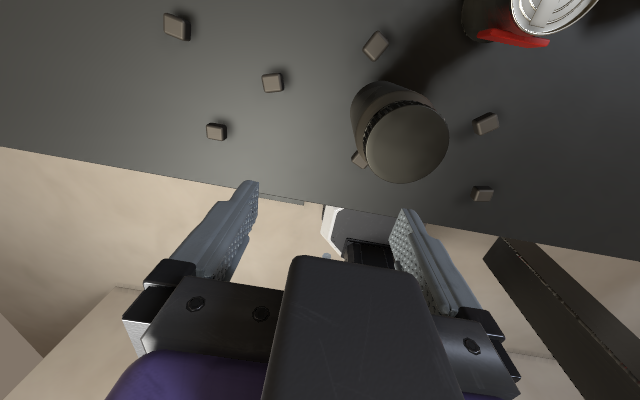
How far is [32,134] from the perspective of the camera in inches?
14.75

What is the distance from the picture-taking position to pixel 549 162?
1.115 ft

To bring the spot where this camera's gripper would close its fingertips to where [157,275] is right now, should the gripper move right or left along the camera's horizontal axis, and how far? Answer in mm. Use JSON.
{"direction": "left", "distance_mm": 59}

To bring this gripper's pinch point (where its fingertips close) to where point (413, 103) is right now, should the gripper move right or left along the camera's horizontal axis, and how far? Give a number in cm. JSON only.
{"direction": "right", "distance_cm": 6.5}

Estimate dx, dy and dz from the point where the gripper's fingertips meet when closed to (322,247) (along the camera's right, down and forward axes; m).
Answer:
(0.011, 0.297, 1.315)

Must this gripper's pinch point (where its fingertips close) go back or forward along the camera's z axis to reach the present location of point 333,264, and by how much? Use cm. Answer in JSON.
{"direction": "back", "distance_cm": 10.4}

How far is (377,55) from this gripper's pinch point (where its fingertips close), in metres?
0.222

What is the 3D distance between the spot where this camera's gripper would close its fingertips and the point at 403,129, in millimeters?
87

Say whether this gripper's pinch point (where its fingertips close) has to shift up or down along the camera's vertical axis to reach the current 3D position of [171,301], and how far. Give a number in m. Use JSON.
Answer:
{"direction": "down", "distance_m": 0.019}

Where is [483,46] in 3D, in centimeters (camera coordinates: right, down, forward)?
(19.6, -18.4, 27.5)

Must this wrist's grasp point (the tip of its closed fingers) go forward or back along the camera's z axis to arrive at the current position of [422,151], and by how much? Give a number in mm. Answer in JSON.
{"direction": "forward", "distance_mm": 24}

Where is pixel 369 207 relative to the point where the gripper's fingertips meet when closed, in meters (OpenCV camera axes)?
(0.081, 0.005, 0.244)

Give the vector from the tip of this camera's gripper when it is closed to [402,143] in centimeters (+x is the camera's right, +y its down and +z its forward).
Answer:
(6.0, -5.3, 2.2)

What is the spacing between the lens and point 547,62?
278mm

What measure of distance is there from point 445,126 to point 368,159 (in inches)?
2.39

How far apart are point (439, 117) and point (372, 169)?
6.1cm

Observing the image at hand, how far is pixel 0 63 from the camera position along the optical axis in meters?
0.322

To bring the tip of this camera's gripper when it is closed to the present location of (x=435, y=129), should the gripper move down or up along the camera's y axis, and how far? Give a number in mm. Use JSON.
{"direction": "up", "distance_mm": 61}

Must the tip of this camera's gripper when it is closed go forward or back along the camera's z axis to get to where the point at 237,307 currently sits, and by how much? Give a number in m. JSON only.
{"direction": "back", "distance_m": 0.094}

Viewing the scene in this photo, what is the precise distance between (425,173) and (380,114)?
0.062 metres
